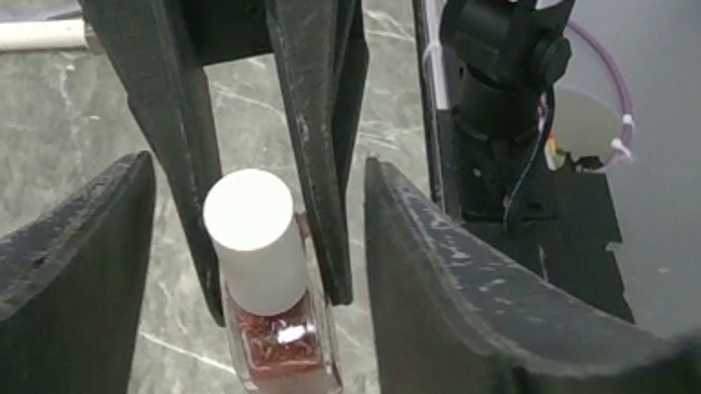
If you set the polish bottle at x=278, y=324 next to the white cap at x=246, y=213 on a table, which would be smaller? the white cap
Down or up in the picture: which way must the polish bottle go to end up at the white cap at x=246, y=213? up
